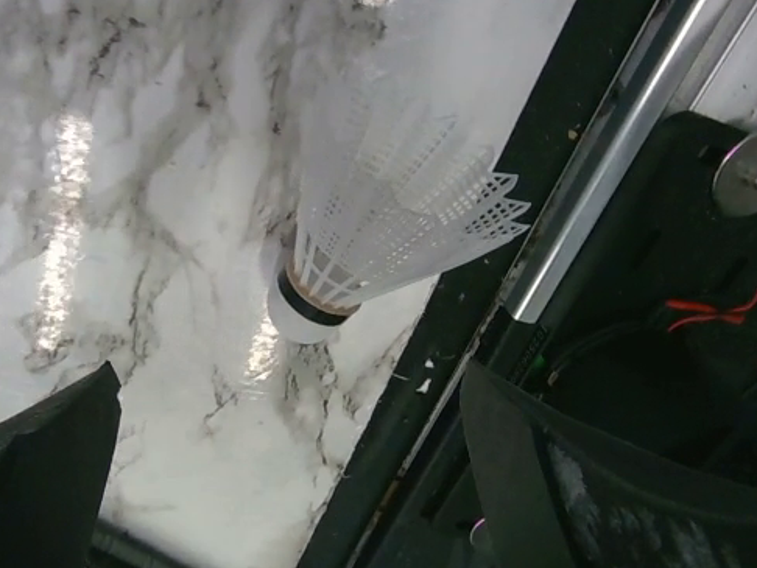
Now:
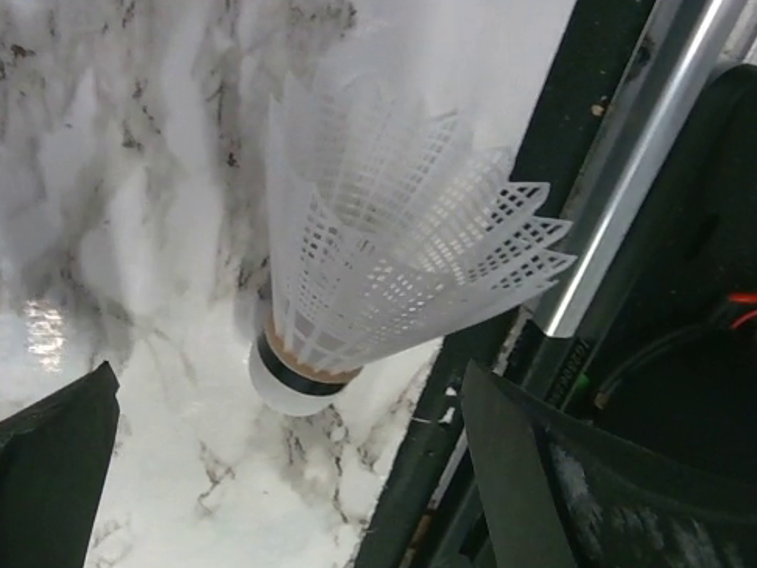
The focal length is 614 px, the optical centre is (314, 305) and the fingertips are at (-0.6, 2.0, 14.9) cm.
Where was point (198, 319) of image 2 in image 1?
[230, 255]
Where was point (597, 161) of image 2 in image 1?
[569, 177]
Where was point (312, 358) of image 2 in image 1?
[322, 290]
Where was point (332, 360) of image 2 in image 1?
[338, 293]
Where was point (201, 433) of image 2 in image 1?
[216, 357]
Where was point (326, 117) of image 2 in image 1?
[353, 105]
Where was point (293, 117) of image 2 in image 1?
[328, 102]
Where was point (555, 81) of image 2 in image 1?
[537, 104]
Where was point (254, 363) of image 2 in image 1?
[271, 297]
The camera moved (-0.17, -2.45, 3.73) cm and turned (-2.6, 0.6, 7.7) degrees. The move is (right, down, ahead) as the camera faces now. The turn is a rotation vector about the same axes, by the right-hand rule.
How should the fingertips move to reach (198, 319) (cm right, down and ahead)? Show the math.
Same point in image 1: (230, 255)
Lens distortion: small
Corrected for the turn = (230, 255) rotated by (2.6, -0.6, -7.7) degrees = (215, 239)
Disparity in y = 239 − 319 = -80 px
Pixels from centre = 239 − 305 = -66 px
Depth = (focal length × move down − pixels from centre × move ahead) / disparity = (614 × (-2.45) − (-66) × 3.73) / (-80) = (-1504.3 − (-246.18)) / (-80) = -1258.12 / (-80) = 15.7 cm
Right of the camera = (x − centre x) × depth / focal length = (198 − 314) × 15.7 / 614 = -3.0 cm
Down from the camera = (y − centre y) × depth / focal length = (319 − 305) × 15.7 / 614 = 0.4 cm
From the fingertips = (right, down, depth) − fingertips = (-3.0, 0.4, 15.7) − (-0.6, 2.0, 14.9) = (-2.4, -1.6, 0.8) cm
Between the fingers? no
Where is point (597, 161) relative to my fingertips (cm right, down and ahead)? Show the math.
Same point in image 1: (569, 177)
Lens distortion: small
Corrected for the turn = (569, 177) rotated by (2.6, -0.6, -7.7) degrees = (543, 115)
Disparity in x = 543 − 597 = -54 px
Pixels from centre = 543 − 314 = 229 px
Depth = (focal length × move right − pixels from centre × move ahead) / disparity = (614 × (-0.17) − 229 × 3.73) / (-54) = (-104.38 − 854.17) / (-54) = -958.55 / (-54) = 17.8 cm
Right of the camera ≈ 8.3 cm
Down from the camera ≈ -4.2 cm
From the fingertips = (right, down, depth) − fingertips = (8.3, -4.2, 17.8) − (-0.6, 2.0, 14.9) = (8.9, -6.2, 2.9) cm
Between the fingers? no
